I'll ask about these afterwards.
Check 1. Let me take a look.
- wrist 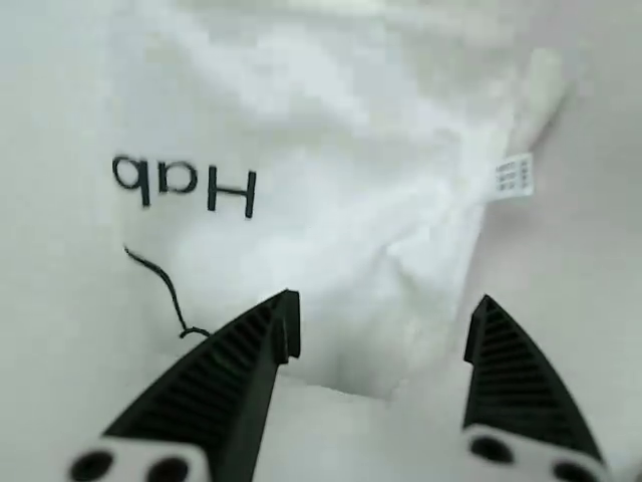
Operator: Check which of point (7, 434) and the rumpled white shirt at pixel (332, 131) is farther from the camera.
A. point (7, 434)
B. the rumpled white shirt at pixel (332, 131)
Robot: A
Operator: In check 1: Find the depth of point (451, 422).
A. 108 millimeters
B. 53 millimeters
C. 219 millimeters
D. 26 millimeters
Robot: C
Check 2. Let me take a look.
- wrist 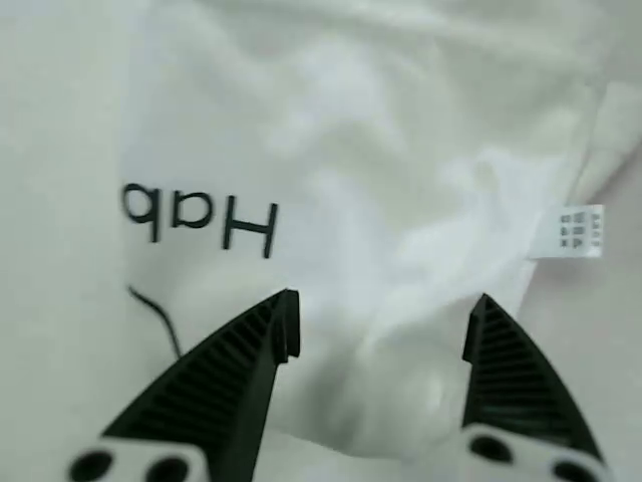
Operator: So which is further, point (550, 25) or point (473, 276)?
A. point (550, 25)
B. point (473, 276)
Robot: B
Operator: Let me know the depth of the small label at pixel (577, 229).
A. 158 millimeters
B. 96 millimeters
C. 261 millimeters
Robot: A
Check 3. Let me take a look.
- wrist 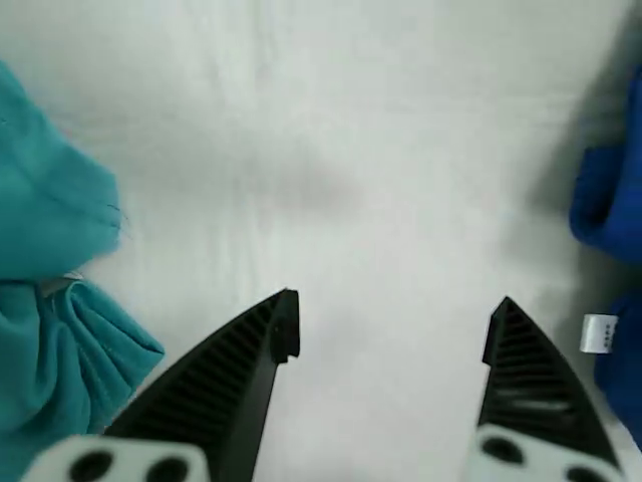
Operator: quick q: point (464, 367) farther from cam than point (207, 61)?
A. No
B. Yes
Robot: B
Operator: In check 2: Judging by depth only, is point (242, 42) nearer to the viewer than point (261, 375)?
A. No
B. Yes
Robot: A
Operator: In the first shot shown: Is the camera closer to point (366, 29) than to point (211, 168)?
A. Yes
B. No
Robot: A
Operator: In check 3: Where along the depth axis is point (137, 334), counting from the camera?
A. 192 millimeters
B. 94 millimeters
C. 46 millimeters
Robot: A
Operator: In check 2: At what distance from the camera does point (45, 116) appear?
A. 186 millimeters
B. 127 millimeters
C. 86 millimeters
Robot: A
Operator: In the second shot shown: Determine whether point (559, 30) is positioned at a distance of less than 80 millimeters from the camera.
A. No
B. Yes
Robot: A
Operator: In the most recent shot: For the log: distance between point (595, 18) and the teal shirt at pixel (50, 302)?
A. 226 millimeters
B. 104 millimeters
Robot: A
